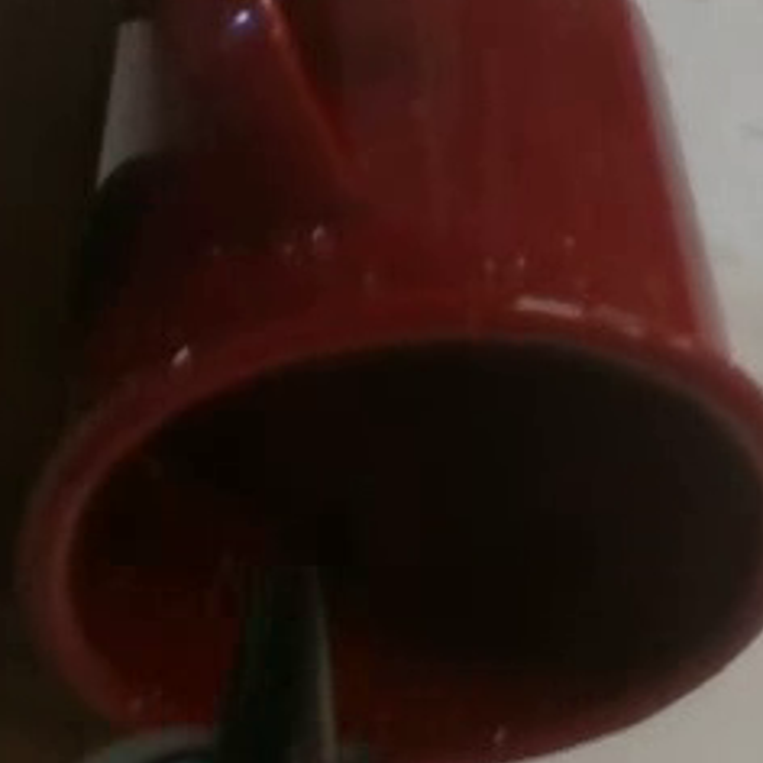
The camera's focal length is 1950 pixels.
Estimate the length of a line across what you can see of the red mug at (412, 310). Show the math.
Real span: about 7.7 cm
Opposite edges: (113, 253), (742, 373)
Span in pixels = sqrt((742 - 113)^2 + (373 - 253)^2) = 640 px
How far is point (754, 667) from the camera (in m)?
0.349
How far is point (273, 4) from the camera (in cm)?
21.8
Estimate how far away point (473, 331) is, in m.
0.219
